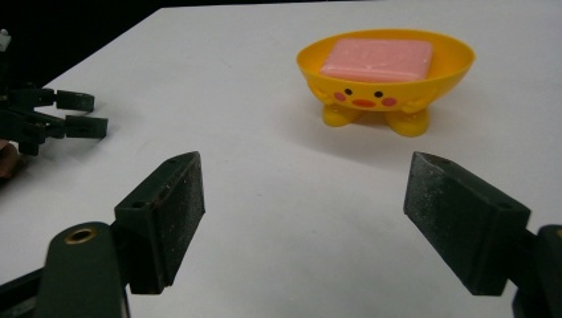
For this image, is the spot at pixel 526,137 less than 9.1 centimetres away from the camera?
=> no
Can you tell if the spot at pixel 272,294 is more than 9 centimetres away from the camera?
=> yes
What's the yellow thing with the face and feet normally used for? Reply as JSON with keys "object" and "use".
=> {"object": "yellow soap dish", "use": "holding a bar of soap"}
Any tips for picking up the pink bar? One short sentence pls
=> Grip it gently by opposite sides, since it may be slippery and could dent if squeezed hard.
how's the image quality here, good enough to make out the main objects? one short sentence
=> Yes, it's a little soft and grainy, but the main objects are easy to make out.
